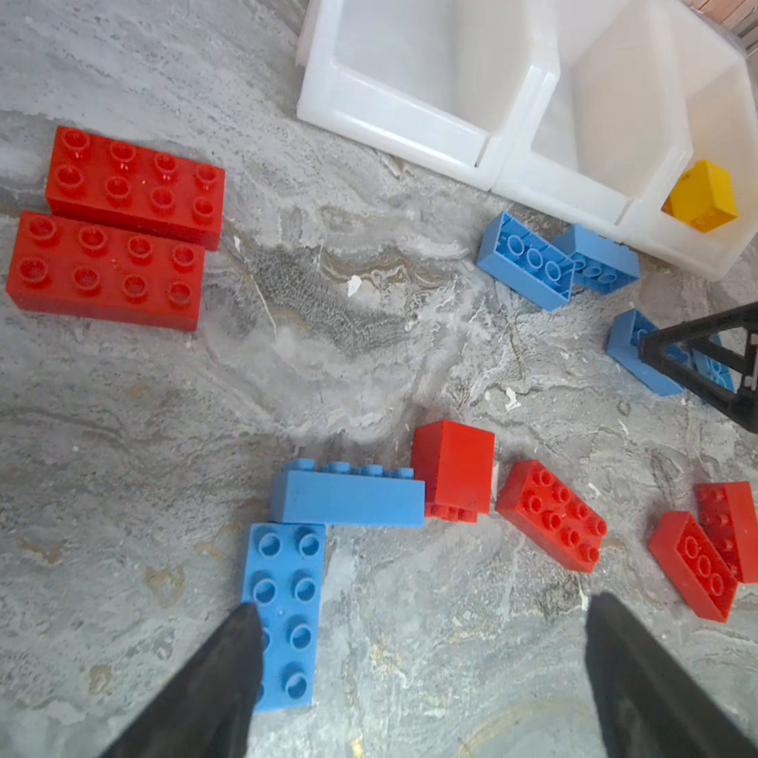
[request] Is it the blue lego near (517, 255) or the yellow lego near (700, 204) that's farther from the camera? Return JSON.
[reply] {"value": "yellow lego"}
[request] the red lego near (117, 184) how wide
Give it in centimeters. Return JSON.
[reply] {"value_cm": 3.5}
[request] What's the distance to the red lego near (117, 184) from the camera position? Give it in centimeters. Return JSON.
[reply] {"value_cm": 19.1}
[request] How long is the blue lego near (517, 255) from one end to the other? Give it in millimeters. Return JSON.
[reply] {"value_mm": 71}
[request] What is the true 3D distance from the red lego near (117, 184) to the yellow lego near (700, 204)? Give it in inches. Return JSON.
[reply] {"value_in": 14.9}
